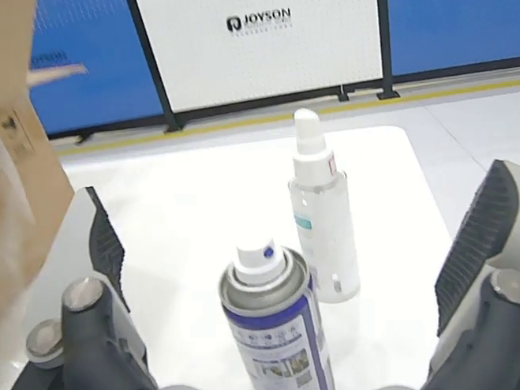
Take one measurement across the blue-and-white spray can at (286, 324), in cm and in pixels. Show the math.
True size ~ 4.1 cm
Opposite edges: (232, 336), (321, 318)
Size in pixels = sqrt((321 - 232)**2 + (336 - 318)**2) = 91 px
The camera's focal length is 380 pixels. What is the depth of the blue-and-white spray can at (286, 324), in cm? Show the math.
Depth = focal length * true size / size in pixels = 380 * 4.1 / 91 = 17.1 cm
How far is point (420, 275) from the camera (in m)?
0.282
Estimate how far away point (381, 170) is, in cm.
43.7
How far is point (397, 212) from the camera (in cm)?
35.8
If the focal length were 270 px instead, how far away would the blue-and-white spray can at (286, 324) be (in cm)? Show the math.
Depth = focal length * true size / size in pixels = 270 * 4.1 / 91 = 12.2 cm
